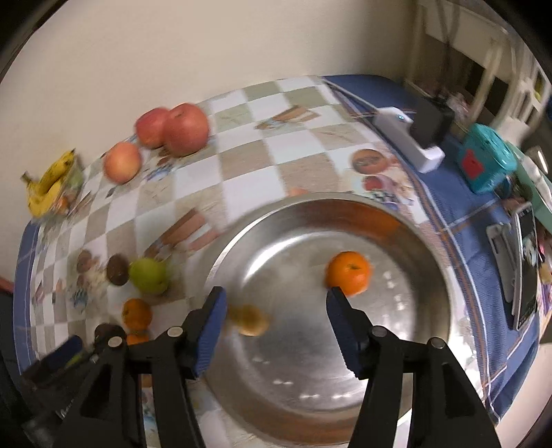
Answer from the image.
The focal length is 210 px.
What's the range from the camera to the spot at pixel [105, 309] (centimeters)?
20.6 centimeters or so.
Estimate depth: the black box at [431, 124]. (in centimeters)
Close to 18.0 centimeters.
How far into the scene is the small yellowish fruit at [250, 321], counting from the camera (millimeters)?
Roughly 169 millimeters from the viewpoint.
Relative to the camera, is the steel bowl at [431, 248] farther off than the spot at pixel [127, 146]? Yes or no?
No.
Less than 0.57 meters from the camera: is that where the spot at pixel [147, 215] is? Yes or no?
Yes.
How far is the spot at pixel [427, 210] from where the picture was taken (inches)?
Roughly 8.1 inches from the viewpoint.
